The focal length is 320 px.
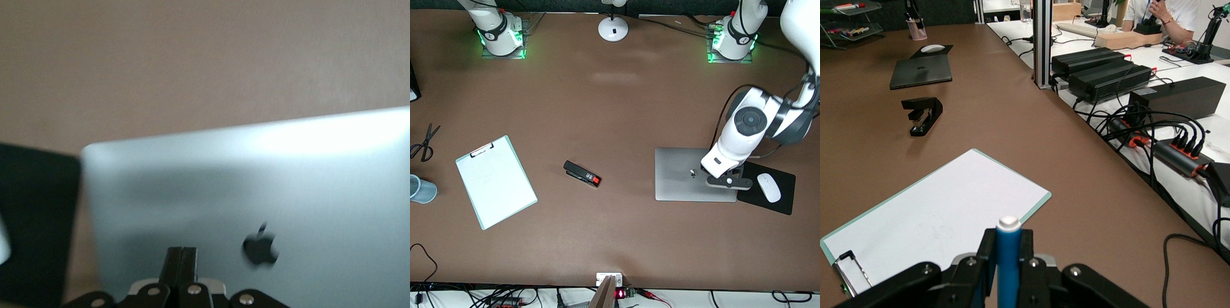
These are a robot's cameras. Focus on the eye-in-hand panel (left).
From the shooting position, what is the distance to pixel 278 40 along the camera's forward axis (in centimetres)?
27.7

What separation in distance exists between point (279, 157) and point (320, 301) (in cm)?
13.2

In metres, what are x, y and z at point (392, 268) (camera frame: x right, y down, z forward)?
(0.161, 0.098, 0.273)

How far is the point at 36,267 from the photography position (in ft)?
1.029

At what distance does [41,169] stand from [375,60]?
323 mm

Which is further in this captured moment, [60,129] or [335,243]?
[60,129]

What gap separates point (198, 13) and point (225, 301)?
24.7cm

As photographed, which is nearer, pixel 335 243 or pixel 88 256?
pixel 335 243

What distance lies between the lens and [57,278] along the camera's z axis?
0.312m

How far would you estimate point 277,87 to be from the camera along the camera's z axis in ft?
0.918

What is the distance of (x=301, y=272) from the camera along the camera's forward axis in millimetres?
280

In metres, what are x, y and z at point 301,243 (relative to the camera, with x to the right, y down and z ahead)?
(0.085, 0.078, 0.279)

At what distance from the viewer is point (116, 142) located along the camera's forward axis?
0.292 m

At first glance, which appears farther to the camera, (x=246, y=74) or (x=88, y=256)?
(x=88, y=256)

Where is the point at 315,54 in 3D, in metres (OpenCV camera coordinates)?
(0.097, -0.087, 0.275)

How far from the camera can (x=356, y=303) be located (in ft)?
0.910

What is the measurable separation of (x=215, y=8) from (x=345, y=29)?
0.114 metres

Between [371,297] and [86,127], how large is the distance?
298 millimetres

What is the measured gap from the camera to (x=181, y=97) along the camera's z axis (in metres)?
0.290

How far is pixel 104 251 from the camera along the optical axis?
0.299m

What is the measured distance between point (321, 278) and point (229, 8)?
0.828 ft
